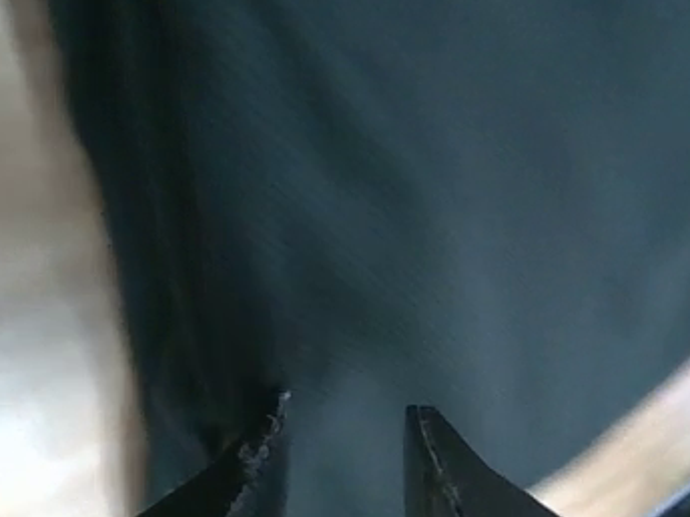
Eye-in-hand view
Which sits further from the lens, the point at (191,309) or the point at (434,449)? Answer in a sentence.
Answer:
From the camera's viewpoint, the farther of the point at (434,449) and the point at (191,309) is the point at (191,309).
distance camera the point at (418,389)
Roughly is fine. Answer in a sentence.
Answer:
The camera is separated from the point at (418,389) by 192 mm.
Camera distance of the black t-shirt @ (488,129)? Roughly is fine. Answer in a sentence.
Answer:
The black t-shirt @ (488,129) lies at roughly 165 mm from the camera.
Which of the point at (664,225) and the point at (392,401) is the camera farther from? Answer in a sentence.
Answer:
Checking the point at (664,225) against the point at (392,401), the farther from the camera turns out to be the point at (664,225).
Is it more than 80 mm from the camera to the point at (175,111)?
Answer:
yes
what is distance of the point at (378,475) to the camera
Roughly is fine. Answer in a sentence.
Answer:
The point at (378,475) appears at a camera distance of 204 mm.
